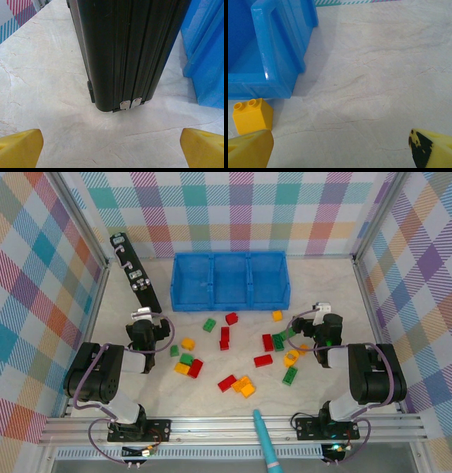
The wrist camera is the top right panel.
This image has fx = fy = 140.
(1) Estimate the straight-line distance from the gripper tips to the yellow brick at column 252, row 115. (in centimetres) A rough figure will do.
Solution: 11 centimetres in a straight line.
